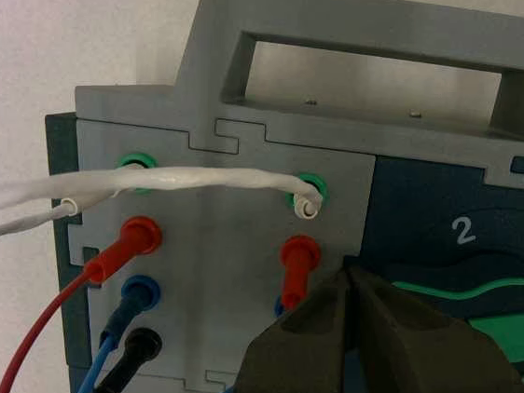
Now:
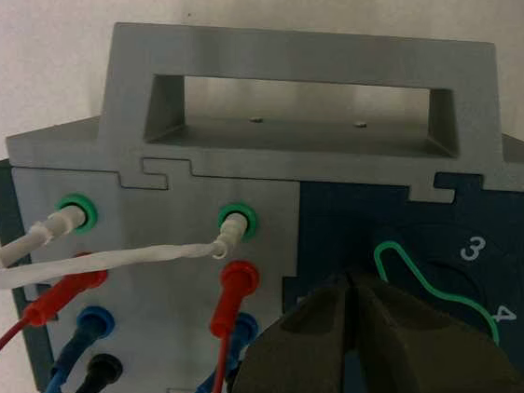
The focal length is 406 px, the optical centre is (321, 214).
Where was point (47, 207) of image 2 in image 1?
[108, 163]
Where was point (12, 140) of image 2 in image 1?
[81, 91]
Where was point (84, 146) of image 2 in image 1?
[156, 102]
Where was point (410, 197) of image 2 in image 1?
[485, 181]
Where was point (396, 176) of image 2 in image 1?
[474, 157]
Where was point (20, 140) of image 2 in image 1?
[89, 91]
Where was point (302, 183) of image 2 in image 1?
[377, 158]
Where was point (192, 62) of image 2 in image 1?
[285, 21]
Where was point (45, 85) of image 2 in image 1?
[92, 53]
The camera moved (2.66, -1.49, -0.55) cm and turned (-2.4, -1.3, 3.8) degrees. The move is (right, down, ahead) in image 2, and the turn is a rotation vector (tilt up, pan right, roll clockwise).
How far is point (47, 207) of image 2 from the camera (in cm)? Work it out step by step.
Match in image 1: (108, 163)
Lens distortion: small
Without the rotation = (108, 163) rotated by (2.4, 1.3, -3.8) degrees = (115, 160)
Parallax in x = 115 − 47 = 68 px
Pixels from centre = 115 − 321 = -206 px
Depth = (focal length × move right − pixels from centre × move ahead) ÷ parallax = (406 × 2.66 − (-206) × (-0.55)) ÷ 68 = (1079.96 − 113.3) ÷ 68 = 966.66 ÷ 68 = 14.2 cm
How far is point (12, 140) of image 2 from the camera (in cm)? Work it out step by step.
Match in image 1: (81, 91)
Lens distortion: small
Without the rotation = (81, 91) rotated by (2.4, 1.3, -3.8) degrees = (82, 90)
Parallax in x = 82 − 12 = 70 px
Pixels from centre = 82 − 321 = -239 px
Depth = (focal length × move right − pixels from centre × move ahead) ÷ parallax = (406 × 2.66 − (-239) × (-0.55)) ÷ 70 = (1079.96 − 131.45) ÷ 70 = 948.51 ÷ 70 = 13.6 cm
